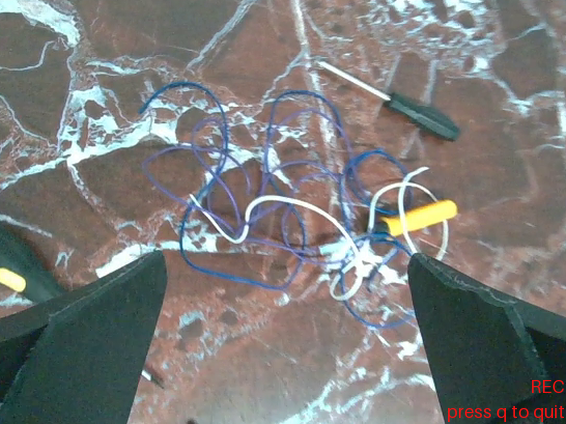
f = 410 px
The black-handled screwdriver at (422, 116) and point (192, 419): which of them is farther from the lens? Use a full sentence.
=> From the camera's viewpoint, the farther of the black-handled screwdriver at (422, 116) and point (192, 419) is the black-handled screwdriver at (422, 116).
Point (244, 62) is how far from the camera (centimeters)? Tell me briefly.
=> The scene depth at point (244, 62) is 31.9 cm.
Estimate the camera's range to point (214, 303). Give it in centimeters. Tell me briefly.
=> The camera is separated from point (214, 303) by 29.5 cm.
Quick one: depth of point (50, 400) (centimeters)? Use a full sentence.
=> The estimated depth of point (50, 400) from the camera is 7.8 cm.
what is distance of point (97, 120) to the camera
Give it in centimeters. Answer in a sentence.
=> The distance between the camera and point (97, 120) comes out to 28.2 cm.
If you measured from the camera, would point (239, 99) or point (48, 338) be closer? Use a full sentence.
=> Looking at point (239, 99) and point (48, 338), what sits nearer the lens is point (48, 338).
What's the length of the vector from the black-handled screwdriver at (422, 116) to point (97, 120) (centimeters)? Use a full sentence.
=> Measured point to point, the black-handled screwdriver at (422, 116) and point (97, 120) are 26.0 cm apart.
